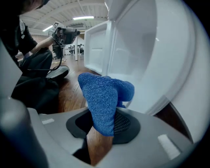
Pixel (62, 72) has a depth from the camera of twelve inches.
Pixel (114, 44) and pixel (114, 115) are twelve inches apart.
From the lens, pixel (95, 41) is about thirteen inches away.
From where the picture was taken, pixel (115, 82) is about three inches away.
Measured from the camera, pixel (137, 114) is two inches away.
